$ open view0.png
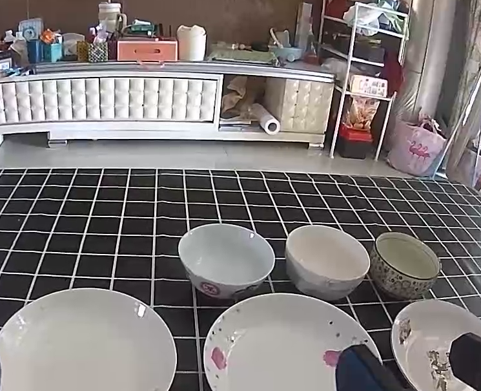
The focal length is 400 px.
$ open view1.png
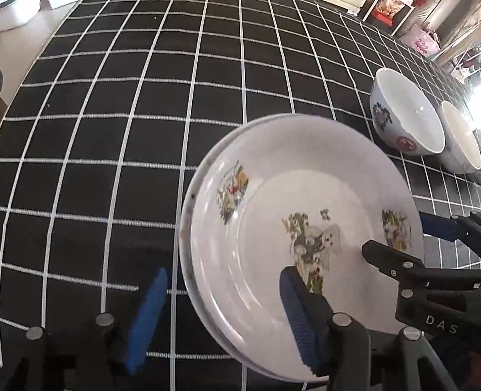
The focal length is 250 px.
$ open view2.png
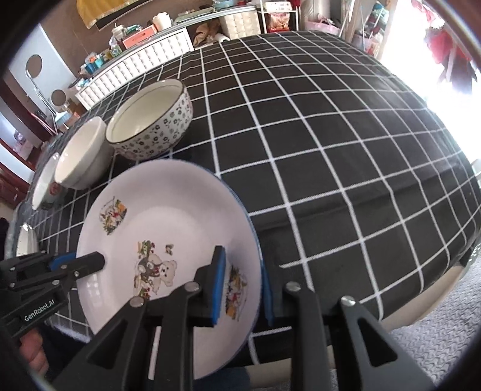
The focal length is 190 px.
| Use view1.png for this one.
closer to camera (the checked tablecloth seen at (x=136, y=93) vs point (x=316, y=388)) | Point (x=316, y=388). |
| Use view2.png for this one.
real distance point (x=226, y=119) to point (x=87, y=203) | 24.0 centimeters. |
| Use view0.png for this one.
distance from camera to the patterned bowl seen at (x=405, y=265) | 51.0 centimeters. |
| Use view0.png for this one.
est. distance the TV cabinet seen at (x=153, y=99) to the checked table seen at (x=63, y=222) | 135.3 centimeters. |
